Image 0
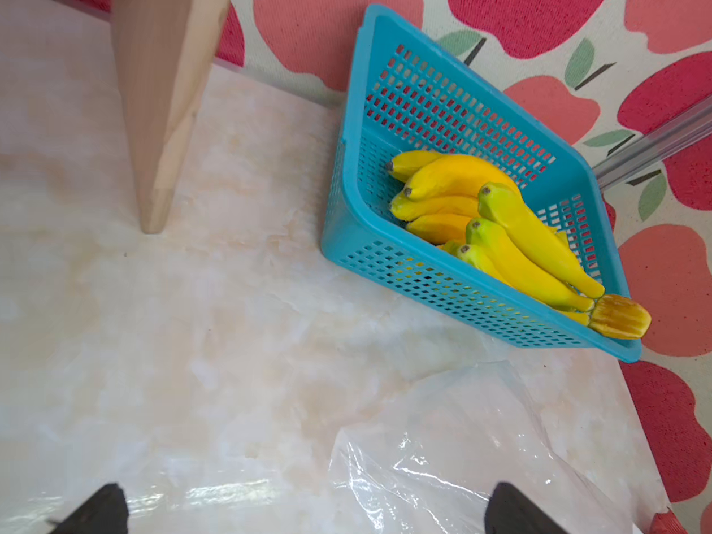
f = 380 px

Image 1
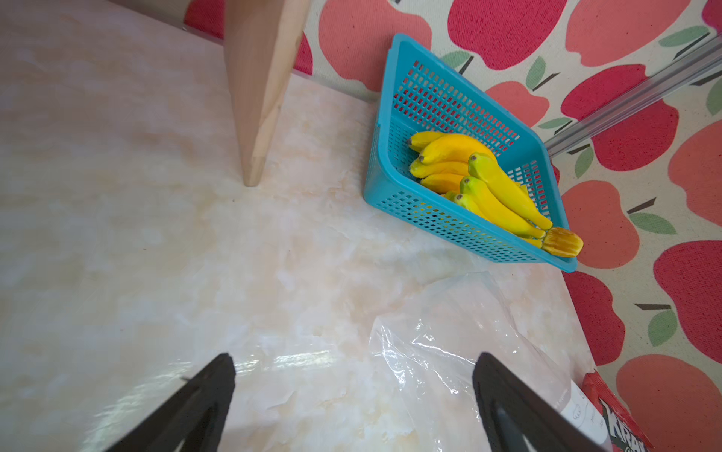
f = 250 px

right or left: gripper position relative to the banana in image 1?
left
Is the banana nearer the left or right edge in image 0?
right
